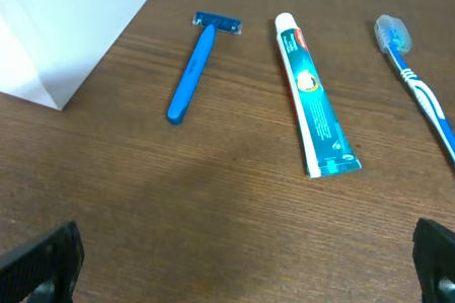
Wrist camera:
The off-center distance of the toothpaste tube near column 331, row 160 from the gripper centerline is 5.9 centimetres right.
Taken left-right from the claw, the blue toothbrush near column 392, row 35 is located 13.1 centimetres right.
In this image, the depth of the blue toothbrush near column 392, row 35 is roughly 28.5 centimetres.
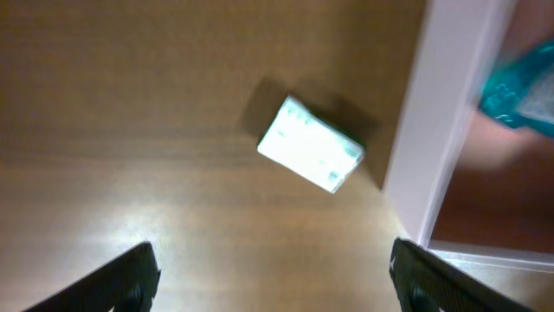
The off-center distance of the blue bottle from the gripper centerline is 19.8 centimetres right.
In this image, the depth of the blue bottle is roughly 22.9 centimetres.
